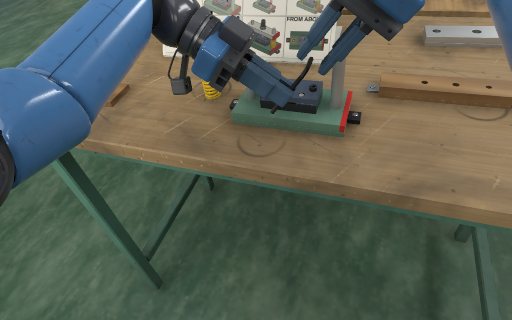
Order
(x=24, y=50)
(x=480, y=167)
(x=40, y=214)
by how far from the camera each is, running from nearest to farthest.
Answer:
(x=480, y=167) → (x=40, y=214) → (x=24, y=50)

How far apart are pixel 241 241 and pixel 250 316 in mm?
314

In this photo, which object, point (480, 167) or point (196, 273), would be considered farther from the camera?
point (196, 273)

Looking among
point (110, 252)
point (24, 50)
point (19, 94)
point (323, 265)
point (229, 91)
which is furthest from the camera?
point (24, 50)

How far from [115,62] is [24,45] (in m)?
3.80

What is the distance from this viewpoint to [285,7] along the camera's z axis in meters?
0.70

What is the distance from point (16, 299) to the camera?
1.33 metres

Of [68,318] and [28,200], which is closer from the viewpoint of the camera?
[68,318]

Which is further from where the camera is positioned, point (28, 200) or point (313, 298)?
point (28, 200)

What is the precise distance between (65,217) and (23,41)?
2.70 meters

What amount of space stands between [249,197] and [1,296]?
3.675 feet

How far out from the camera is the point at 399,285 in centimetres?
120.1

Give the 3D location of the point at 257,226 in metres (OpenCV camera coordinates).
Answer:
(0.007, 0.298, 1.449)

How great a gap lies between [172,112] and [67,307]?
1.10m

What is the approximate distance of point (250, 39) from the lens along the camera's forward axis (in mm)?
416

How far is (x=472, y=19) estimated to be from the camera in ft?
2.56

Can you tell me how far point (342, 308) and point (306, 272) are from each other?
0.18m

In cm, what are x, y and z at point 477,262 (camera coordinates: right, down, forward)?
(71.7, 33.2, 104.8)

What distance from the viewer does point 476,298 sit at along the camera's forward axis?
44.89 inches

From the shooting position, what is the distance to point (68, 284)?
53.23 inches

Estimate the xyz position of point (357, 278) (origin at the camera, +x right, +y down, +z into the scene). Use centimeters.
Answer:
(38.7, 45.2, 123.6)

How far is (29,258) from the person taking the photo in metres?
1.46

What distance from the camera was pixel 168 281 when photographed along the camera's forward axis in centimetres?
131.2
